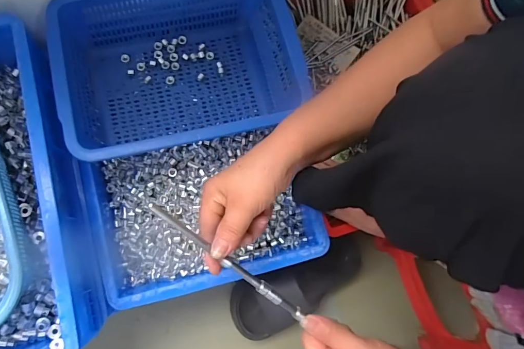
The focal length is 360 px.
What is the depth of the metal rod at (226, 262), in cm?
35.3
